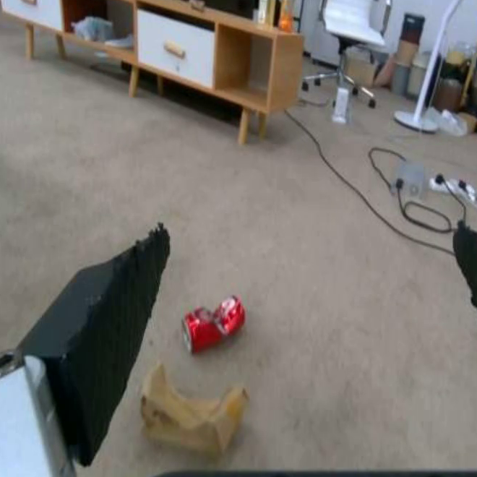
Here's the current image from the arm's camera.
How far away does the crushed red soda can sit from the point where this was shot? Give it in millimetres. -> 688
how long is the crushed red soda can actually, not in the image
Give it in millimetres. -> 127
